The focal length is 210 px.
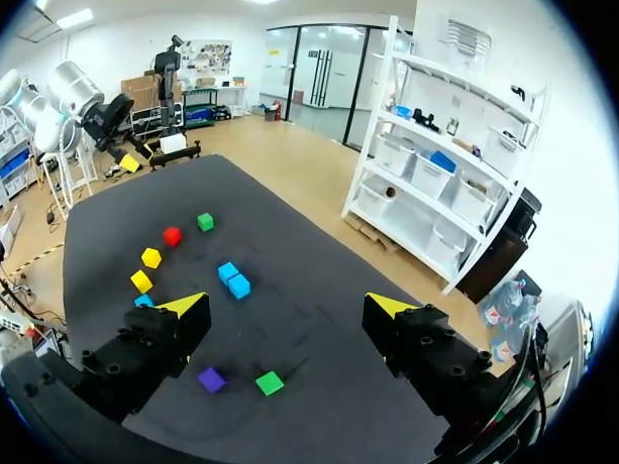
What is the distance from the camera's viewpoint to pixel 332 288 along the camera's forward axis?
438 millimetres

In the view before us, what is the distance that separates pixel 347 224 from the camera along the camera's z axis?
1.833 m

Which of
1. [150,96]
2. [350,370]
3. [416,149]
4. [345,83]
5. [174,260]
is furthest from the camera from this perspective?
[345,83]

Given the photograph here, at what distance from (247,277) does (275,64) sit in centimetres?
461.5

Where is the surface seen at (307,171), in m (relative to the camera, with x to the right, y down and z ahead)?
(-0.019, -0.699, 2.424)

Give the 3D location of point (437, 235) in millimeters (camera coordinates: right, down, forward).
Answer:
(916, 35, 1329)

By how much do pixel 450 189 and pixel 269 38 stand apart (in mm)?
4499

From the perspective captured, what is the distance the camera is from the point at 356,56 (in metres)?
2.436

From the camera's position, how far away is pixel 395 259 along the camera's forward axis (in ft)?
5.264

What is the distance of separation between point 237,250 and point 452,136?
4.736ft

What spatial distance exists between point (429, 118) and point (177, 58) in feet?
7.954

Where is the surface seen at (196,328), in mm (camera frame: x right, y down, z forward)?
(-56, 49, 89)

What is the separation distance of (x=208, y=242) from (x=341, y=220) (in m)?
1.505

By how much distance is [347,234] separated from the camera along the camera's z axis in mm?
1739

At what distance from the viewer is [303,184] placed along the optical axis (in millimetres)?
2203

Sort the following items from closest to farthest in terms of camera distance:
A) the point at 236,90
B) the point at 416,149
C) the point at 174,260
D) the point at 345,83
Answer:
the point at 174,260 → the point at 416,149 → the point at 345,83 → the point at 236,90

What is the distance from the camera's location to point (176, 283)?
35.9 centimetres

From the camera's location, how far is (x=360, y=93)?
2771mm

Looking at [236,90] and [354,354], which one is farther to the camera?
[236,90]

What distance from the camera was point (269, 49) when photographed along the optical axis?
320.3 centimetres

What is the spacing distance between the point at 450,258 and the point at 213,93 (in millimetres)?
4261

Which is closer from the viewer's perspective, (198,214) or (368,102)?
(198,214)

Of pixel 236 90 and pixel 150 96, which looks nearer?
pixel 150 96
